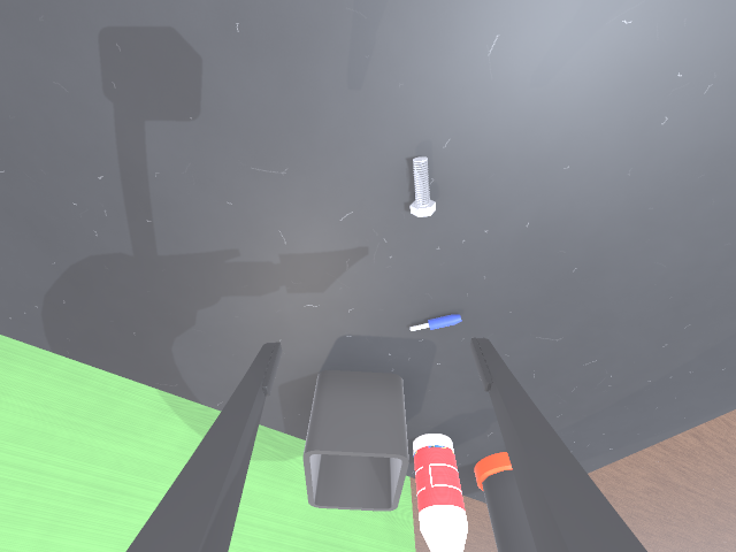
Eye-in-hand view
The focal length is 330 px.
* **the bottle at pixel (x=439, y=493) z-depth:** 35 cm
* **depth to the bin at pixel (x=358, y=429):** 29 cm
* **camera depth of the plug at pixel (x=438, y=322):** 29 cm
